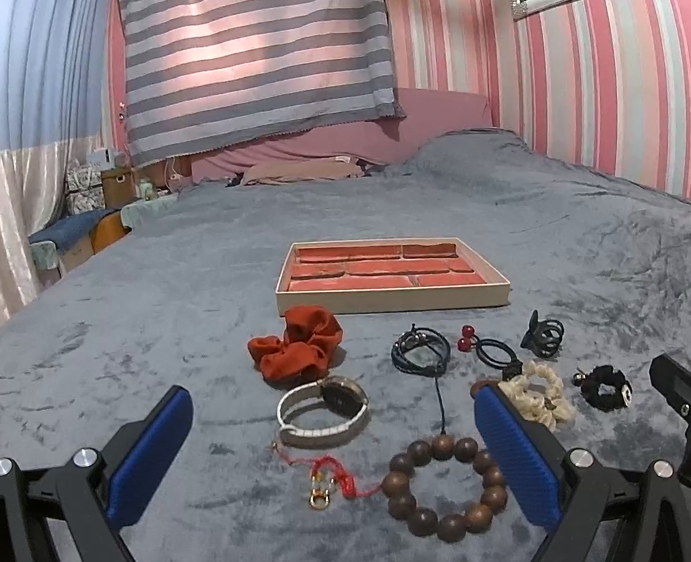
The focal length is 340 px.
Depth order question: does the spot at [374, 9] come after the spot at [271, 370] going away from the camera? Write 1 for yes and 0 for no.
1

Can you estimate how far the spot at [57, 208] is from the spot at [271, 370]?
2.2 metres

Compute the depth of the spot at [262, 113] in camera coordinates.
1.9 metres

